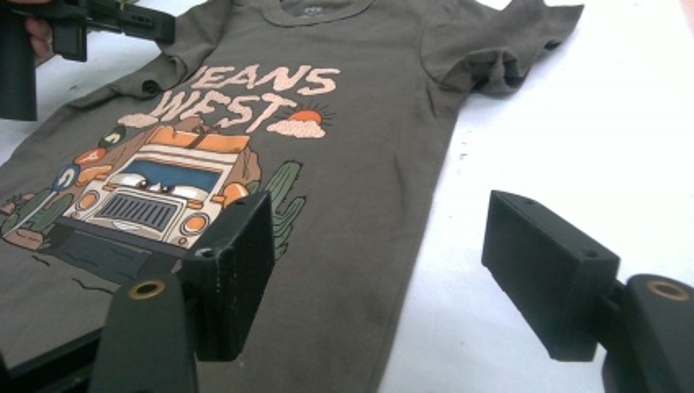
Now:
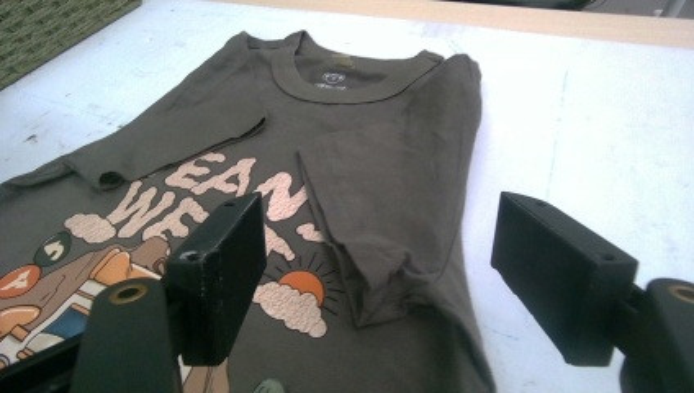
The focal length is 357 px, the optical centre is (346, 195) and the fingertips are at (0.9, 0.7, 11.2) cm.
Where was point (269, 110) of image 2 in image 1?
[264, 37]
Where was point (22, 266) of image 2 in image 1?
[90, 149]
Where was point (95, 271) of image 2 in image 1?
[149, 139]
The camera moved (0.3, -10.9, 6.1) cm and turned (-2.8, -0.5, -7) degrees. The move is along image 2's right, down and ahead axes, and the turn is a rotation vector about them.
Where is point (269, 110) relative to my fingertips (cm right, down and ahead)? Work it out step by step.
Same point in image 1: (264, 37)
Lens distortion: small
Without the rotation = (264, 37) rotated by (2.8, 0.5, 7) degrees = (287, 7)
Parallax in y = 7 - 110 = -103 px
Pixels from centre = 7 - 195 = -188 px
Depth = (focal length · move down - pixels from centre · move ahead) / parallax = (357 · (-10.9) - (-188) · 6.1) / (-103) = (-3891.3 - (-1146.8)) / (-103) = -2744.5 / (-103) = 26.6 cm
Right of the camera = (x - centre x) · depth / focal length = (269 - 346) · 26.6 / 357 = -5.7 cm
Down from the camera = (y - centre y) · depth / focal length = (110 - 195) · 26.6 / 357 = -6.3 cm
Offset = (right, down, depth) - fingertips = (-5.7, -6.3, 26.6) - (0.9, 0.7, 11.2) = (-6.6, -7.0, 15.4) cm
Would the fingertips close on that exact spot? no
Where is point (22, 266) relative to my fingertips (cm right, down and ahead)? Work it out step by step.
Same point in image 1: (90, 149)
Lens distortion: small
Without the rotation = (90, 149) rotated by (2.8, 0.5, 7) degrees = (101, 101)
Parallax in y = 101 - 266 = -165 px
Pixels from centre = 101 - 195 = -94 px
Depth = (focal length · move down - pixels from centre · move ahead) / parallax = (357 · (-10.9) - (-94) · 6.1) / (-165) = (-3891.3 - (-573.4)) / (-165) = -3317.9 / (-165) = 20.1 cm
Right of the camera ≈ -18.5 cm
Down from the camera ≈ 4.0 cm
Offset = (right, down, depth) - fingertips = (-18.5, 4.0, 20.1) - (0.9, 0.7, 11.2) = (-19.4, 3.3, 8.9) cm
Would the fingertips close on that exact spot? no
